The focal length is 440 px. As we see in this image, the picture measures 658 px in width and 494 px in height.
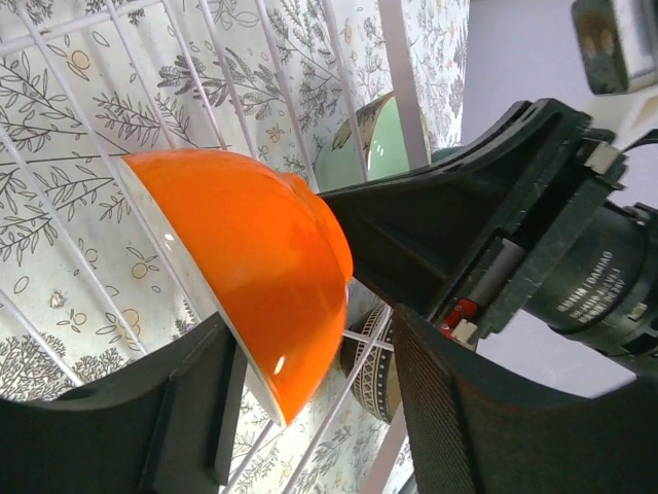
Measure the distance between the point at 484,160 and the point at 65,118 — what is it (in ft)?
0.56

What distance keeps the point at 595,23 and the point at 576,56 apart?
536 millimetres

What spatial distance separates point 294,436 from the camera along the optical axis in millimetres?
352

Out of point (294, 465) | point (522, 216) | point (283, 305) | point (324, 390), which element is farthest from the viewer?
point (324, 390)

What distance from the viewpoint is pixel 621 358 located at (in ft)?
0.61

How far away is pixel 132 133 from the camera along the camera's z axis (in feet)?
0.68

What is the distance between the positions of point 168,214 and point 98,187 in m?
0.11

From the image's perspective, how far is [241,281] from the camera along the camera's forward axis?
0.11m

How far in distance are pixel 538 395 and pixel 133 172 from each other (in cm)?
10.7

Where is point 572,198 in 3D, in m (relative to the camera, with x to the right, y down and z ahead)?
(0.086, -0.017, 0.156)

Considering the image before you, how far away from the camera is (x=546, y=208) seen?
17.0 cm

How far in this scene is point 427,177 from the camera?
0.18 metres

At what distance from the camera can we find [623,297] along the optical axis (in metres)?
0.17

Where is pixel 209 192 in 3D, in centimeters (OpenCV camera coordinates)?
(-3.2, -1.4, 11.7)

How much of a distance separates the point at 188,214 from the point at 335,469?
381 millimetres

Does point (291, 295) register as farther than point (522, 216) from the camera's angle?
No

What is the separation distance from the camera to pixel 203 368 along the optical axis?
3.69 inches

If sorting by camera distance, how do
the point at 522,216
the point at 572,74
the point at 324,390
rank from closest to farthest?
the point at 522,216 < the point at 324,390 < the point at 572,74

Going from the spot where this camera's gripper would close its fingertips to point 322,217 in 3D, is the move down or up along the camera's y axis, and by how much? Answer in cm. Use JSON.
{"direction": "up", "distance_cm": 3.0}

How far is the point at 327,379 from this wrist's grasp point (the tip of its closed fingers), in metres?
0.26

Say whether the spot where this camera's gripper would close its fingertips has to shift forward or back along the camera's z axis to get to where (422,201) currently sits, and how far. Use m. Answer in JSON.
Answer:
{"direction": "forward", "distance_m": 0.034}

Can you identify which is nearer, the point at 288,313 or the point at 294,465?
the point at 288,313

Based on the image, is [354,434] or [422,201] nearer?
[422,201]

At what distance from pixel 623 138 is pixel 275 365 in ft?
0.48

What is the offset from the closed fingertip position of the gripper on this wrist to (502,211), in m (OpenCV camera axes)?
(0.069, -0.034, 0.018)

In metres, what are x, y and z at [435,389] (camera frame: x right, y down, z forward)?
(0.022, 0.029, 0.090)

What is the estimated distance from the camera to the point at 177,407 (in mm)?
77
